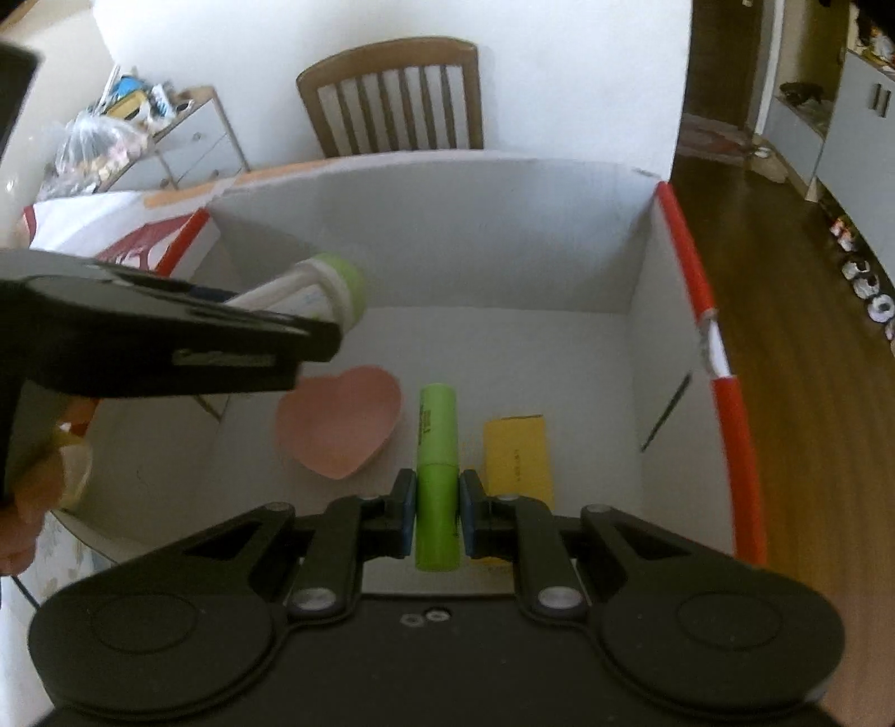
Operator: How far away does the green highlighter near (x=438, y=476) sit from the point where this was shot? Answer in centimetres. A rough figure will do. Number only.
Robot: 13
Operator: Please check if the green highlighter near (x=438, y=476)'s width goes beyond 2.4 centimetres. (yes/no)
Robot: no
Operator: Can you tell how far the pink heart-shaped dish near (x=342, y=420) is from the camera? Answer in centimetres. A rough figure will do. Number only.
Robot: 22
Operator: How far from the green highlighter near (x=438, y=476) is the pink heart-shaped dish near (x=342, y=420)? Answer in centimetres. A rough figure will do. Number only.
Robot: 10
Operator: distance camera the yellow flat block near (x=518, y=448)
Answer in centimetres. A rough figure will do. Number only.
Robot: 19
